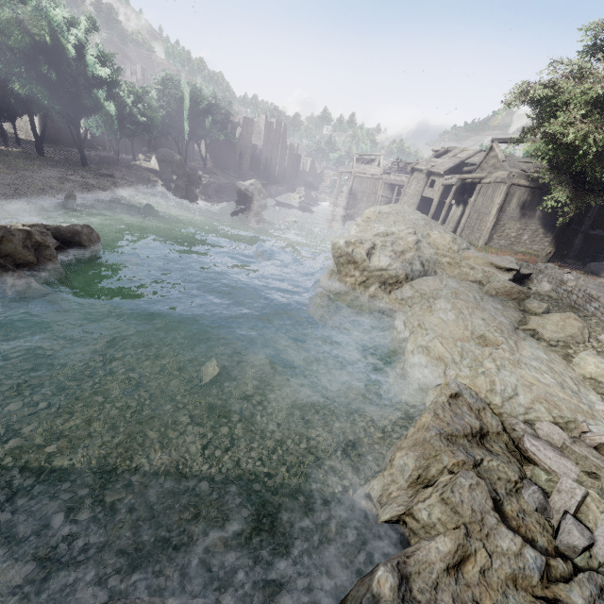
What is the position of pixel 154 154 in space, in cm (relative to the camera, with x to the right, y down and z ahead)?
(-1854, -1854, 3791)

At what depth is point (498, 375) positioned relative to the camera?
670cm

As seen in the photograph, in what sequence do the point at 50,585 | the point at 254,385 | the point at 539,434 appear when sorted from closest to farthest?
1. the point at 50,585
2. the point at 539,434
3. the point at 254,385

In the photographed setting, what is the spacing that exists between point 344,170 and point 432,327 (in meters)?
53.2

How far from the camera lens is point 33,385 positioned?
22.6 feet

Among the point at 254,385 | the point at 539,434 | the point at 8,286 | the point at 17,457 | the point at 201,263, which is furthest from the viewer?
the point at 201,263

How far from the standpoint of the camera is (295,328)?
12656 mm

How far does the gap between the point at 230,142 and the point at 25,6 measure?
3922 centimetres

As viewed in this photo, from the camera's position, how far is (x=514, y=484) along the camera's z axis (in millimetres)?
4805

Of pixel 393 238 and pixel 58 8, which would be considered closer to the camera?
pixel 393 238

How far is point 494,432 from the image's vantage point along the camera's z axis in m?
5.79

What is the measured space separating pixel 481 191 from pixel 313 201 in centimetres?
3841

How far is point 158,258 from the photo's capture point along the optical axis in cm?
1587

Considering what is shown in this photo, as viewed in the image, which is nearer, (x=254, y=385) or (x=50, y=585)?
(x=50, y=585)

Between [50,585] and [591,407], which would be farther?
[591,407]

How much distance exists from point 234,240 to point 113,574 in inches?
812

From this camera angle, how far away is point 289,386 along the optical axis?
8172 mm

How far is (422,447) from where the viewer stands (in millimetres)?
4918

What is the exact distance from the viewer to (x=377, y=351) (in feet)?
37.0

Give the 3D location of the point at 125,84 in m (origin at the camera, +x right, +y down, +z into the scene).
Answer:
(-19.96, -24.67, 34.25)

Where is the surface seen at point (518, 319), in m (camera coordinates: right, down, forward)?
(7.12, 0.57, 9.92)

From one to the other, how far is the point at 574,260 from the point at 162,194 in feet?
114

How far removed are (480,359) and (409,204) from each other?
35395 millimetres
